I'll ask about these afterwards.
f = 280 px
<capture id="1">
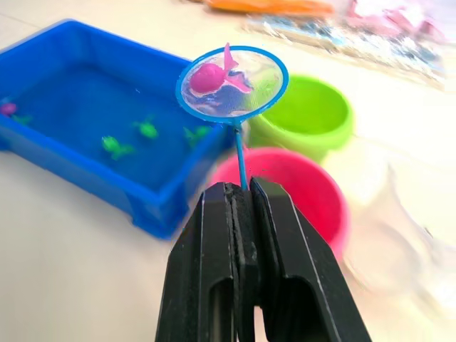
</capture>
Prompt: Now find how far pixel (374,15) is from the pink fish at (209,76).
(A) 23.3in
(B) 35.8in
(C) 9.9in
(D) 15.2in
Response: A

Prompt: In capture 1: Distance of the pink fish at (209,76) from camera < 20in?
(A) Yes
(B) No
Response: A

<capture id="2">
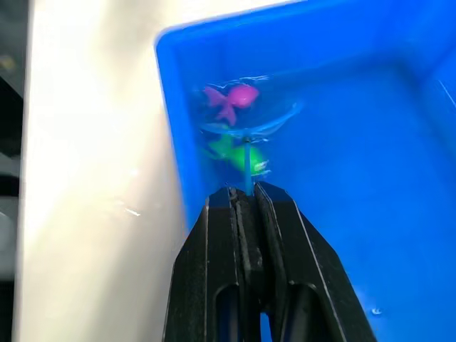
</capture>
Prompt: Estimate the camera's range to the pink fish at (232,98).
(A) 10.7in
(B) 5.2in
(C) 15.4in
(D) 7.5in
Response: D

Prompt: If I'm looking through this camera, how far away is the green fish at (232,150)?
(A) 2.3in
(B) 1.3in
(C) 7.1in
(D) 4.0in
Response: C

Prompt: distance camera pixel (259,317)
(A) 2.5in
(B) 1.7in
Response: A

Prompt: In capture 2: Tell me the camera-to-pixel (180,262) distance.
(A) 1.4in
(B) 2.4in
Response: B

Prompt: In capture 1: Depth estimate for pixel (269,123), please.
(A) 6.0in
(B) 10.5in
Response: B

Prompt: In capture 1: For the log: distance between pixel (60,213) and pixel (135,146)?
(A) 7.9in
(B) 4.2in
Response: B

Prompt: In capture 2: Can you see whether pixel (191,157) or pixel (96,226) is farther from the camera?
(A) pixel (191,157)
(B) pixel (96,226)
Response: B

